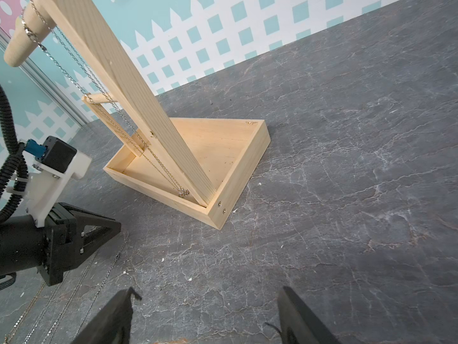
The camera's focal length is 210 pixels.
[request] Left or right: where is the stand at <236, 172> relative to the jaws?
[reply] right
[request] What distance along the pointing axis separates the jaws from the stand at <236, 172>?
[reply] 7.4 inches
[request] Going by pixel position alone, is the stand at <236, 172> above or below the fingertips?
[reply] above
